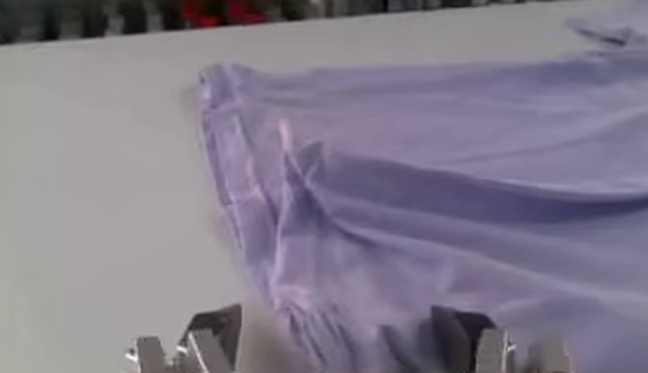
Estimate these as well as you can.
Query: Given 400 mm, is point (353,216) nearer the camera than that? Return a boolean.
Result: True
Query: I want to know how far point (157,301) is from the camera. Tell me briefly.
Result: Depth: 246 mm.
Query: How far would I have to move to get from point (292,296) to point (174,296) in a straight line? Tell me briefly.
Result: I get 50 mm.
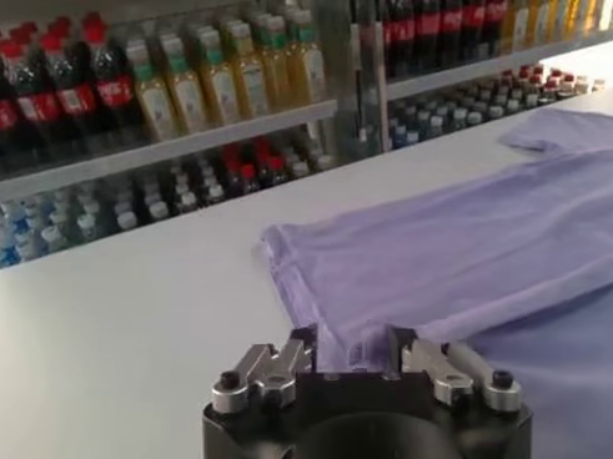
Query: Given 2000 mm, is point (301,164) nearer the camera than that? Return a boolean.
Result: True
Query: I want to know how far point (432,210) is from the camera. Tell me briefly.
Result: Depth: 402 mm.
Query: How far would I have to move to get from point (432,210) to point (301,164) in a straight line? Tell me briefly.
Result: I get 691 mm.
